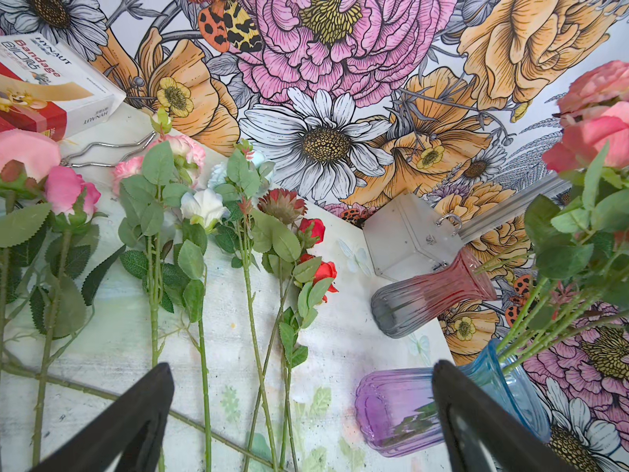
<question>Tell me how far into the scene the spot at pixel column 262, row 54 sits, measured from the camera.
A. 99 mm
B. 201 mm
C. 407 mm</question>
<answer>C. 407 mm</answer>
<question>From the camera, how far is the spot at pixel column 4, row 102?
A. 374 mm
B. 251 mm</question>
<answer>B. 251 mm</answer>
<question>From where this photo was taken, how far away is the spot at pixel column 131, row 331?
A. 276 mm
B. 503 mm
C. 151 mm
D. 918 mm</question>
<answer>A. 276 mm</answer>
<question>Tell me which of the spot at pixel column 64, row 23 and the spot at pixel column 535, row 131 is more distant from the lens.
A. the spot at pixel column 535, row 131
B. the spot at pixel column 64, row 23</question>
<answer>A. the spot at pixel column 535, row 131</answer>
